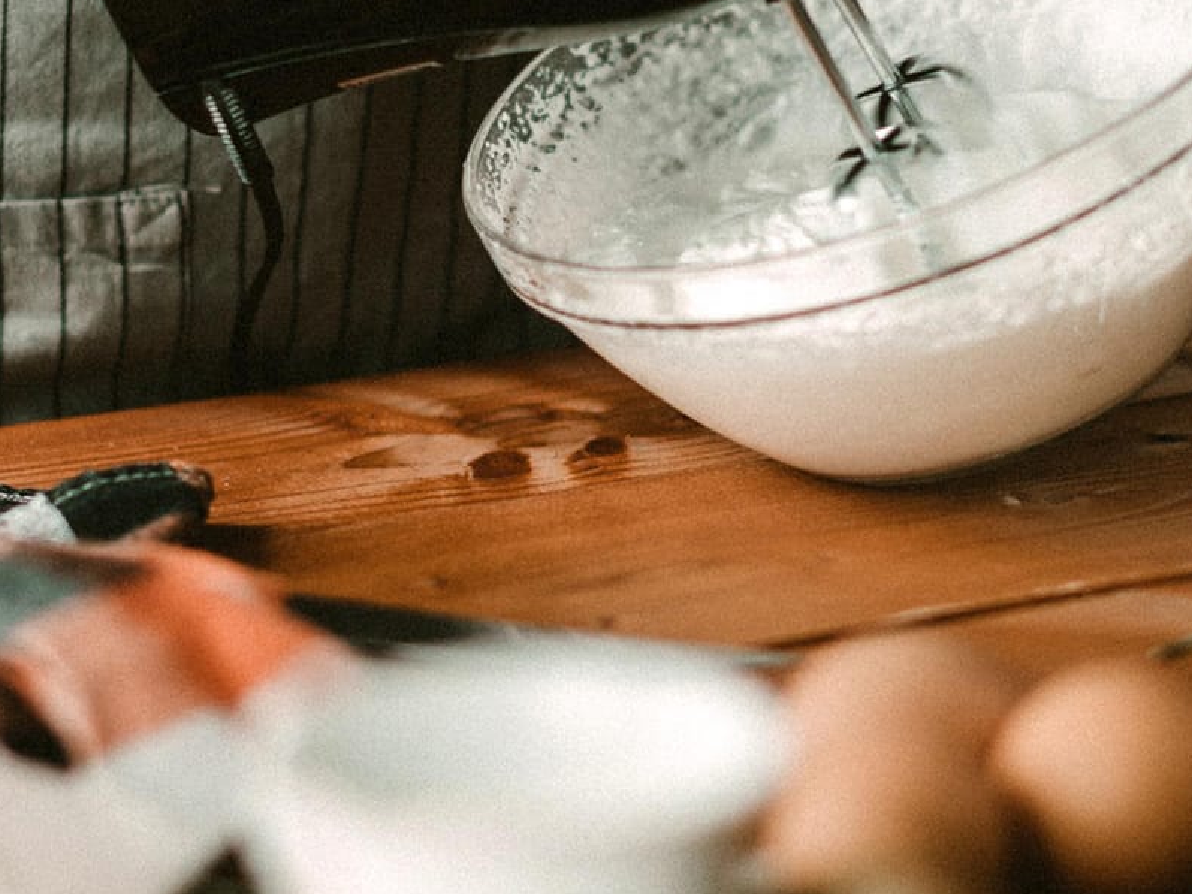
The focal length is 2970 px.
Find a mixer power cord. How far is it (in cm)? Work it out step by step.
Location: (268, 213)
Opposite edges: (237, 93), (247, 386)
Span in pixels = √((247 − 237)² + (386 − 93)²) = 293 px
Physical span ≈ 8.3 cm
Distance = focal length × physical span ÷ span in pixels = 2970 × 8.3 ÷ 293 = 84.1 cm
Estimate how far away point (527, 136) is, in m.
0.855
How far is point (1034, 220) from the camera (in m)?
0.725
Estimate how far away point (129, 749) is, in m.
0.592
